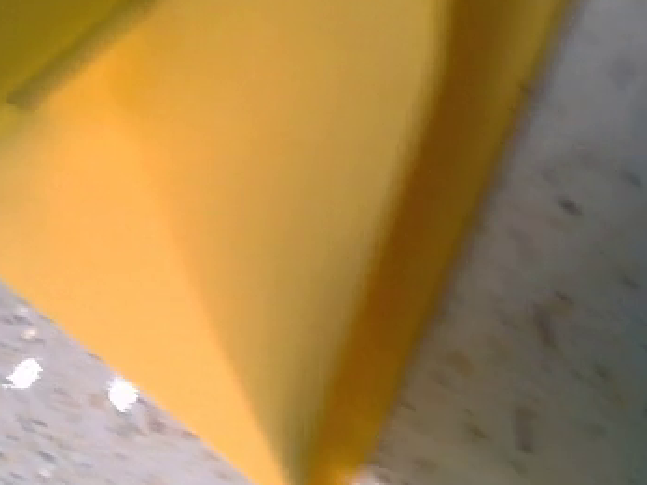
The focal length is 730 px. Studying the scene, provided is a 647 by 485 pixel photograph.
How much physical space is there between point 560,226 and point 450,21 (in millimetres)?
23

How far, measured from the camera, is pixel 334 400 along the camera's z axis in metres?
0.10

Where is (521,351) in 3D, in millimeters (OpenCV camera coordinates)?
(22, 12, 84)

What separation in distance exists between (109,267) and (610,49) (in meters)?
0.08

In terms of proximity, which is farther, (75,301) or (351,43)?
(75,301)

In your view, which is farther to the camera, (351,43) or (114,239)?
(114,239)

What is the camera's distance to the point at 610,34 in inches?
2.68

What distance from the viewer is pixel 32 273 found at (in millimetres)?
130

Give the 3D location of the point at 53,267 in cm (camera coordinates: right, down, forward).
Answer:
(-4.8, 0.4, 12.5)

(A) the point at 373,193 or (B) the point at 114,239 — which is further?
(B) the point at 114,239

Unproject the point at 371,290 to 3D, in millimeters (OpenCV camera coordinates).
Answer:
(6, 6, 90)

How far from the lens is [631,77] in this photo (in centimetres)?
6.8

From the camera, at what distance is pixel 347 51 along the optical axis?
0.263 ft

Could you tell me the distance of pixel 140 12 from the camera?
0.303 ft

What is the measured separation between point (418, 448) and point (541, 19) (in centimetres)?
5.4

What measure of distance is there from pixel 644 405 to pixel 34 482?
0.439 ft

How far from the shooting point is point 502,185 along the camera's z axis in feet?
0.26

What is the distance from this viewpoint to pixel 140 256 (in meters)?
0.11

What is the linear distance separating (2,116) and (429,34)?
4.4 cm

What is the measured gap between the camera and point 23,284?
0.13m

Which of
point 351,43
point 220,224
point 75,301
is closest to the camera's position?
point 351,43

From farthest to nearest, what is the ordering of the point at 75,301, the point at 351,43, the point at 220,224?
the point at 75,301 > the point at 220,224 > the point at 351,43

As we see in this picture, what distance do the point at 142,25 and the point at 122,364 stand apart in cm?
6.0
